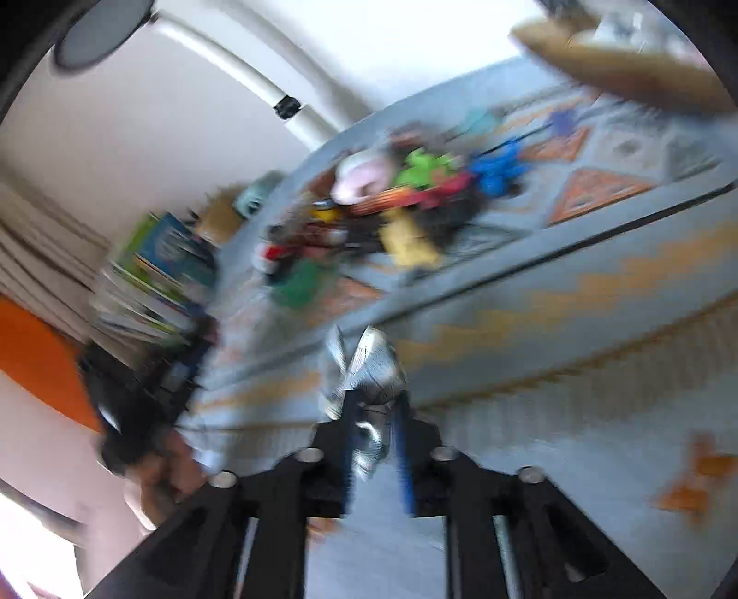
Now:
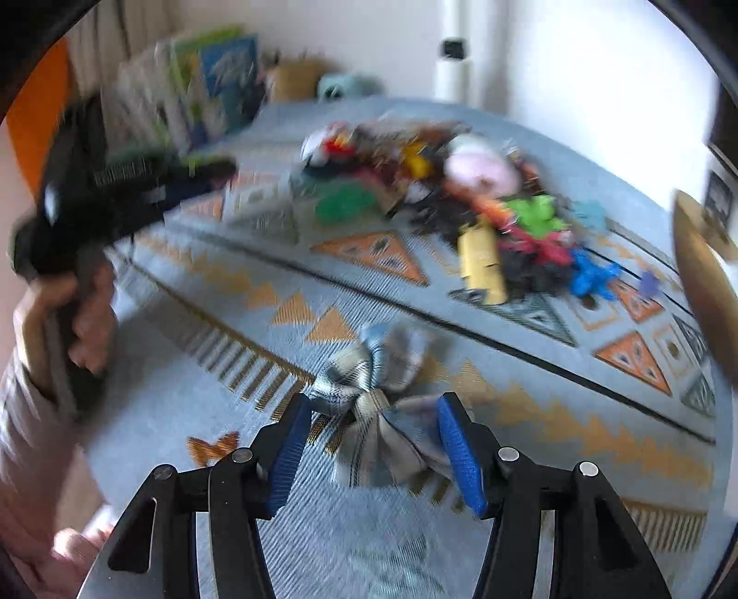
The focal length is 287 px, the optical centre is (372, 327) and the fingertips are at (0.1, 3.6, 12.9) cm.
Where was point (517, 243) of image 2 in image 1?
[423, 204]
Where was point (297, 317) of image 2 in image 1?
[314, 384]
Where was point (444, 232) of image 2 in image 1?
[373, 246]
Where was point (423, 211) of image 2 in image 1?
[350, 244]
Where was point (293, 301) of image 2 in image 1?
[308, 376]
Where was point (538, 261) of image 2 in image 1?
[445, 203]
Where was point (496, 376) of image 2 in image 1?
[468, 318]
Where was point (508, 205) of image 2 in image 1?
[396, 185]
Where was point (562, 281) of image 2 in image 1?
[477, 198]
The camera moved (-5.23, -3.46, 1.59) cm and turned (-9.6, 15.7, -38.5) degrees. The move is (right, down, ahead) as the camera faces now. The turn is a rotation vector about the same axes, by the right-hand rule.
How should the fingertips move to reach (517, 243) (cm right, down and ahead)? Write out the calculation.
Match in image 1: (423, 204)
Lens distortion: too large to triangulate
Depth by eye: about 16.2 cm
Right of the camera: about 9.4 cm
Down from the camera: about -5.4 cm
From the fingertips = (right, down, depth) - fingertips = (9.4, -5.4, 16.2) - (0.1, 3.6, 12.9) = (9.3, -9.0, 3.3) cm
Between the fingers? no
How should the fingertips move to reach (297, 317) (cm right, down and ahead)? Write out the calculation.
Match in image 1: (314, 384)
Lens distortion: small
Without the rotation = (314, 384) rotated by (9.6, -15.7, 38.5) degrees = (222, 261)
Parallax in x = 222 - 297 = -75 px
Pixels from centre = 222 - 372 = -150 px
Depth = (focal length * move right - pixels from centre * move ahead) / parallax = (287 * (-5.23) - (-150) * 1.59) / (-75) = (-1501.01 - (-238.5)) / (-75) = -1262.51 / (-75) = 16.8 cm
Right of the camera = (x - centre x) * depth / focal length = (297 - 372) * 16.8 / 287 = -4.4 cm
Down from the camera = (y - centre y) * depth / focal length = (317 - 327) * 16.8 / 287 = -0.6 cm
From the fingertips = (right, down, depth) - fingertips = (-4.4, -0.6, 16.8) - (0.1, 3.6, 12.9) = (-4.5, -4.2, 3.9) cm
Between the fingers? no
